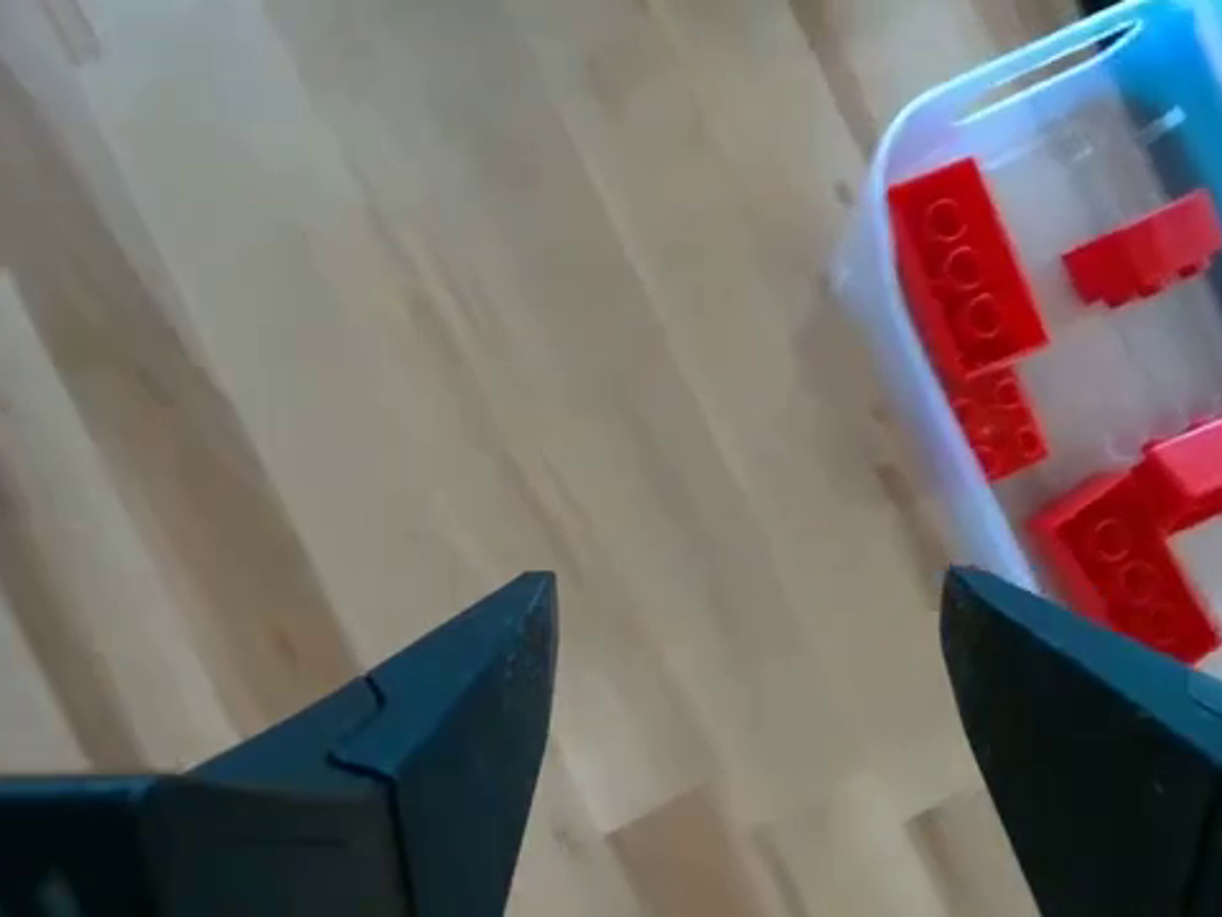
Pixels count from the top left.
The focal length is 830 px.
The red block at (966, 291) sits 25.7cm from the camera.
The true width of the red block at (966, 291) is 3.5cm.
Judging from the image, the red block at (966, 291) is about 6.3cm long.
